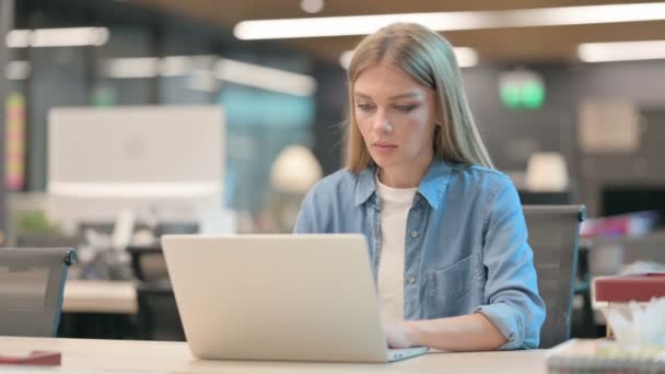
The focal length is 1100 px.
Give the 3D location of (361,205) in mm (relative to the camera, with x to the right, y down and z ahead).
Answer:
(63, 39, 2375)

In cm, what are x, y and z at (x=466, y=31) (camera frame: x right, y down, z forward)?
(137, -159, 1123)

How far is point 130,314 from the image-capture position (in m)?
4.69

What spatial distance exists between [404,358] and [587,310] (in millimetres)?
2346

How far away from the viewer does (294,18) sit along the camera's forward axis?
1053 centimetres

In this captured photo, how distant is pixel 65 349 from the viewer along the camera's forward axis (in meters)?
2.08

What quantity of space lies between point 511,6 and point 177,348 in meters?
8.38

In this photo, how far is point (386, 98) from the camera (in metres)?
2.17

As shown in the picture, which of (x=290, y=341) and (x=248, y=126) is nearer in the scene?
(x=290, y=341)

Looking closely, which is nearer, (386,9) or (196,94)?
(386,9)

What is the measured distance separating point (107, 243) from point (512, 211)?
321 centimetres

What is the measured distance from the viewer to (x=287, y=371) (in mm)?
1727

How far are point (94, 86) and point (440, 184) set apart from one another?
355 inches

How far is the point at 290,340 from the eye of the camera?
180cm

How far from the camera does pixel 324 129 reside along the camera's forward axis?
50.1ft

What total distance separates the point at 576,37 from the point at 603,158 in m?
2.27

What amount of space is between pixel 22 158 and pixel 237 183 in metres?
3.80

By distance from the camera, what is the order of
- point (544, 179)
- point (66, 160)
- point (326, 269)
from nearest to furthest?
point (326, 269) < point (66, 160) < point (544, 179)

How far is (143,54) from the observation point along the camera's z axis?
11633 millimetres

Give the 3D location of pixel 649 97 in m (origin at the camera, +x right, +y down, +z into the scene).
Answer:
(3.85, -1.08, 13.36)

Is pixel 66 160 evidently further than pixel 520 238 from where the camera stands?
Yes

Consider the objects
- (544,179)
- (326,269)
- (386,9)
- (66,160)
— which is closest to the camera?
(326,269)

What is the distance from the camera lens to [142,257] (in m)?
4.33
